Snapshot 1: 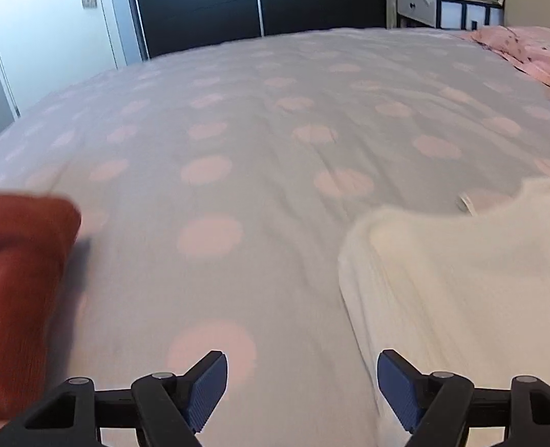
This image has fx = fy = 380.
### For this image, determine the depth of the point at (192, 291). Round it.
around 34 cm

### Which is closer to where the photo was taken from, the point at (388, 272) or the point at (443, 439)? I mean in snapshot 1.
the point at (443, 439)

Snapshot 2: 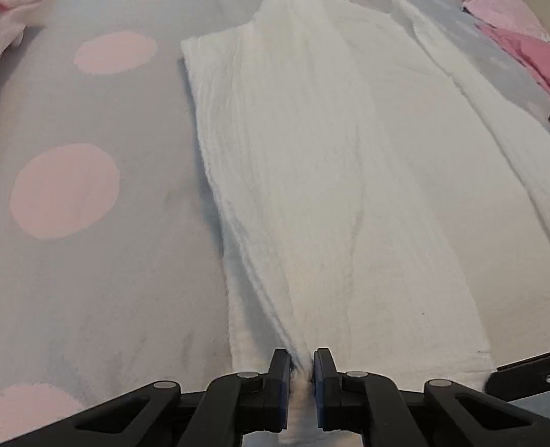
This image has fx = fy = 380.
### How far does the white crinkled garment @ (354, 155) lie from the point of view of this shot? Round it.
around 28 cm

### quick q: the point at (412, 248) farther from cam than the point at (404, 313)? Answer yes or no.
yes

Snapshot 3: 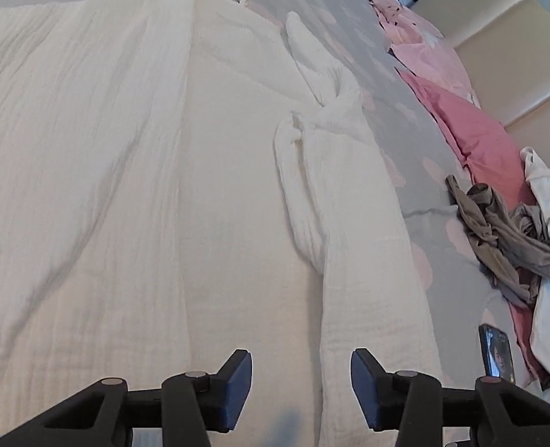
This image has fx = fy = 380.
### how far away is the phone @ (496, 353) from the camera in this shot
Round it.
around 39 cm

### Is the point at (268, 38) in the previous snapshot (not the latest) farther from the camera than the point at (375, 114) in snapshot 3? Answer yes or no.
no

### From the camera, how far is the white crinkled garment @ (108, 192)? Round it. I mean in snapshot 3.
around 20 cm

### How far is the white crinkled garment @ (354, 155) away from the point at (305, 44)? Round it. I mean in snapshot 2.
around 15 cm

